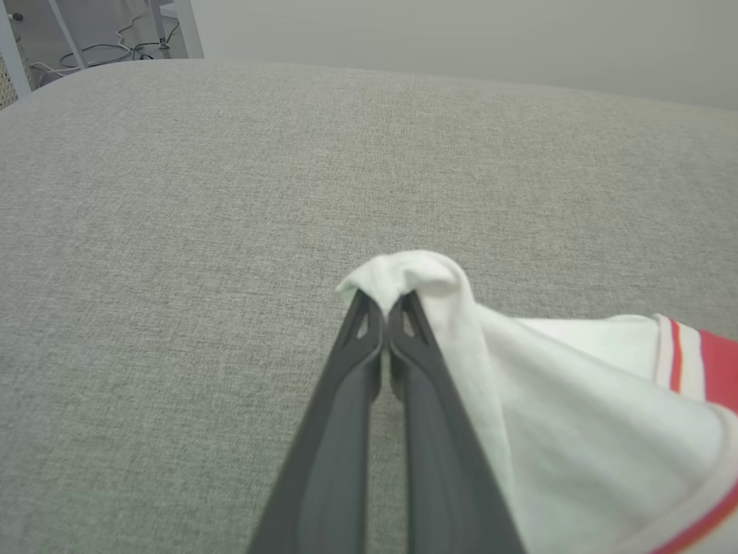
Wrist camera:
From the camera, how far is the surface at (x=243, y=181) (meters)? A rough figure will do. It's roughly 0.21 meters from the lens.
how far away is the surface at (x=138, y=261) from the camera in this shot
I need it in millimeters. About 172 millimeters from the camera.
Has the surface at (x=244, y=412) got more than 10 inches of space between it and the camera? No.
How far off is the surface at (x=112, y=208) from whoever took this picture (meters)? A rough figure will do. Estimated at 0.20 meters.
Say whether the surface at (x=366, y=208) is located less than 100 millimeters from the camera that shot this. No.
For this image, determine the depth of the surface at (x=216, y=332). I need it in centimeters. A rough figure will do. Roughly 15 centimeters.
